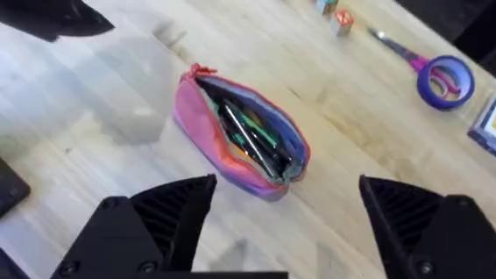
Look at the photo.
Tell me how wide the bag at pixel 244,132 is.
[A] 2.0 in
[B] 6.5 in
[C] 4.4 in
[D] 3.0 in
C
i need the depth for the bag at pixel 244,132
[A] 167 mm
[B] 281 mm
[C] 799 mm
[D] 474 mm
D
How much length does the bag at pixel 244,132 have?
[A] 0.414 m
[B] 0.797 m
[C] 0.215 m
C
